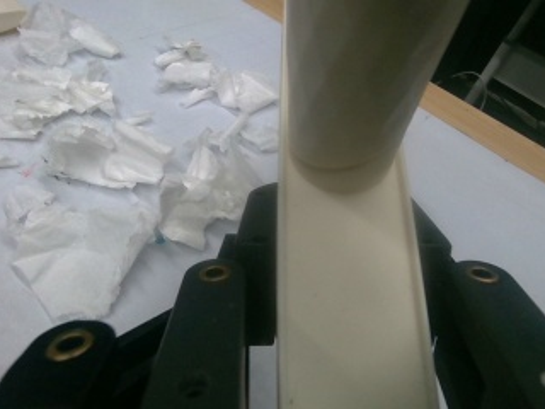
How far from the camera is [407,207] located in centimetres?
8.3

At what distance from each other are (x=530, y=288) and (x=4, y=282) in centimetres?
30.5

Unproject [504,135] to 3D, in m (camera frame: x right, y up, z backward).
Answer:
(0.248, 0.074, -0.378)

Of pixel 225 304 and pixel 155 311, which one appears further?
pixel 155 311

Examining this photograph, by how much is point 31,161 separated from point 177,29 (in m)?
0.206

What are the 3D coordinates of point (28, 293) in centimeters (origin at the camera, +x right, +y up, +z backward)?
(-11.7, -4.3, -18.5)

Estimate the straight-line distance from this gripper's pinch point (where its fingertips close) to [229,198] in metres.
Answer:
0.136

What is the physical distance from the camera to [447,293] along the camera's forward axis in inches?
2.79

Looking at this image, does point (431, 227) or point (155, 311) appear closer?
point (431, 227)

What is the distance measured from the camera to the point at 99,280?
0.193m

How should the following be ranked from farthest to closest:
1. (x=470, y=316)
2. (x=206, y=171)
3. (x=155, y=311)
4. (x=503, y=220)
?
1. (x=503, y=220)
2. (x=206, y=171)
3. (x=155, y=311)
4. (x=470, y=316)

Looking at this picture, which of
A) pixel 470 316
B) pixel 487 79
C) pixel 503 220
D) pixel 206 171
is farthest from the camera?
pixel 487 79

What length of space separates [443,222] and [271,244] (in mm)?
215

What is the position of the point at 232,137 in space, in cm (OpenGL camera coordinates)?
(-3.0, 5.1, -28.2)

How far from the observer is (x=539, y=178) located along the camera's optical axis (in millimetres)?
334

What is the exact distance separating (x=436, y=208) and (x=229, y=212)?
0.500 feet

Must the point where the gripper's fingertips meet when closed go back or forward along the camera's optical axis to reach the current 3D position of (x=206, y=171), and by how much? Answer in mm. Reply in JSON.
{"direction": "forward", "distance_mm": 101}

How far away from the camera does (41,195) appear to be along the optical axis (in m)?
0.222

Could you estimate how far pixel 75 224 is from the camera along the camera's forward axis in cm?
21.2

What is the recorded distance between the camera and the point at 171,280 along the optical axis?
20.0 centimetres

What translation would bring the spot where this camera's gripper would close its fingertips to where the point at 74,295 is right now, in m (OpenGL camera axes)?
(-0.112, -0.038, -0.074)

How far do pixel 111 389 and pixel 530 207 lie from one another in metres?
0.326

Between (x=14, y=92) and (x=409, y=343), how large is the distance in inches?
12.12

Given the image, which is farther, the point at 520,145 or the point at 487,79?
the point at 487,79

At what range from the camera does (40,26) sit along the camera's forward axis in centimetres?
31.8

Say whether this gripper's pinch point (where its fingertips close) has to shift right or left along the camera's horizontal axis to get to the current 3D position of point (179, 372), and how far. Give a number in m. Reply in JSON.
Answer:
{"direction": "left", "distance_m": 0.029}

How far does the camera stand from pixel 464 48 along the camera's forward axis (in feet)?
4.827
